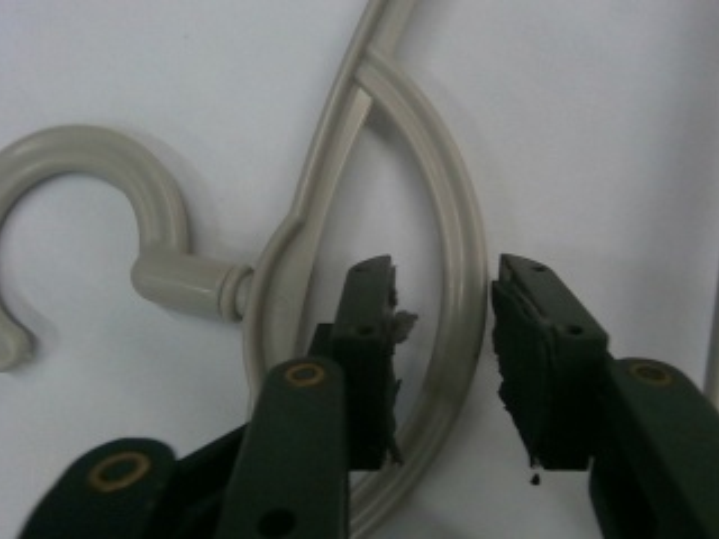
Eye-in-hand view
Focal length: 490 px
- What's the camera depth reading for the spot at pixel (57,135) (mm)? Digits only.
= 130
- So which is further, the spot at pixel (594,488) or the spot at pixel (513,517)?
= spot at pixel (513,517)
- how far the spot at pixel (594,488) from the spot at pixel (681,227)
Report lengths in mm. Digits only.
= 75
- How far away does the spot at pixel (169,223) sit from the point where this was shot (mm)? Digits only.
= 122
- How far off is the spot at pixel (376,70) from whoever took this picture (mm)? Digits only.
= 116
